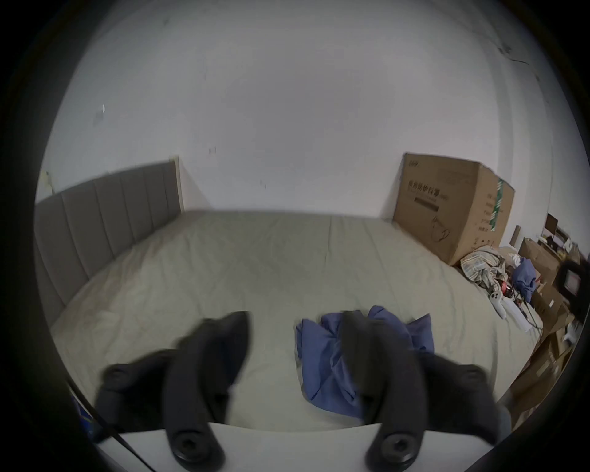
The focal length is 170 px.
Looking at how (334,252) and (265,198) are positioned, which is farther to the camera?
(265,198)

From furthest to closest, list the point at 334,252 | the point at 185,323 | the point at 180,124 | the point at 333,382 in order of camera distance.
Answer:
the point at 180,124 > the point at 334,252 > the point at 185,323 > the point at 333,382

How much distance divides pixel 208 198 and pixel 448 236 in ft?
4.573

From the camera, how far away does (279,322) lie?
0.352 m

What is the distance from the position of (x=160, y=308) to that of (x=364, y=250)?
2.378 feet

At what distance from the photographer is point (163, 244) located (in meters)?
0.598

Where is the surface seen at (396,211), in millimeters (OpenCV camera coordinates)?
(710, -174, 1089)

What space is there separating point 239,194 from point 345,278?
83.7 cm

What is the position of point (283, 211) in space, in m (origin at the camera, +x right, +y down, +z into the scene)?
(-0.076, -0.159, 1.083)

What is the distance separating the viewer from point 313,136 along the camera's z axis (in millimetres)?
909

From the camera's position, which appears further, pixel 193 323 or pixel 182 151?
pixel 182 151

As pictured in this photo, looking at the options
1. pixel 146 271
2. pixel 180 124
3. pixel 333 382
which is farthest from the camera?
pixel 180 124

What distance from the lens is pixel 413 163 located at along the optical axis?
0.871 meters

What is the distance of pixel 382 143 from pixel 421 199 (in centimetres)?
43.0

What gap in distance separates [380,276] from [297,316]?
1.044 feet

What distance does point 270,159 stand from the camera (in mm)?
964

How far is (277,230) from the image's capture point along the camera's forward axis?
80.2 centimetres

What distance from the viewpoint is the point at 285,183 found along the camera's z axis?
1.030 m

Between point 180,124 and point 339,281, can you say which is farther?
point 180,124

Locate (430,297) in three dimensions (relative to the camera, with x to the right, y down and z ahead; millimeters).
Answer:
(429, 193, 423)

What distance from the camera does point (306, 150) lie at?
0.945 metres

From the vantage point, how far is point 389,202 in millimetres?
1093

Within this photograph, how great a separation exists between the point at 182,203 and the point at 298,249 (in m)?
0.927
